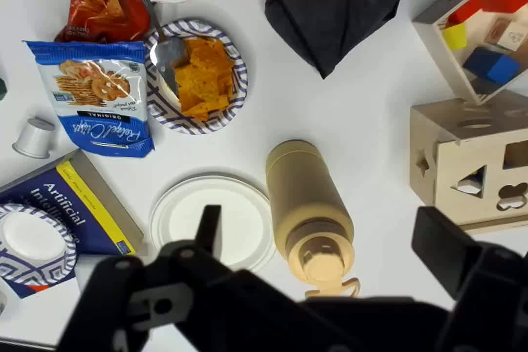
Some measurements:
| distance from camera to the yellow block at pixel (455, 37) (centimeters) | 46.8 |
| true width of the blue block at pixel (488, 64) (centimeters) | 3.5 |
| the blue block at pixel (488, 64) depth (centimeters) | 46.9 |
